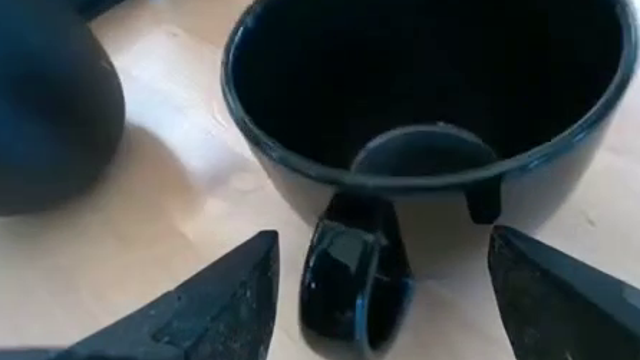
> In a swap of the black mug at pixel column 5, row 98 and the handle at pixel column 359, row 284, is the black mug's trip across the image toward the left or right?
right
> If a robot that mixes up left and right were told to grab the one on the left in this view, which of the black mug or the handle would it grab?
the handle
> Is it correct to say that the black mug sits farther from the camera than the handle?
yes
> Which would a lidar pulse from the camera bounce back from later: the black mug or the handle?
the black mug
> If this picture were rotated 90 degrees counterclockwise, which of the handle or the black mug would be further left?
the black mug
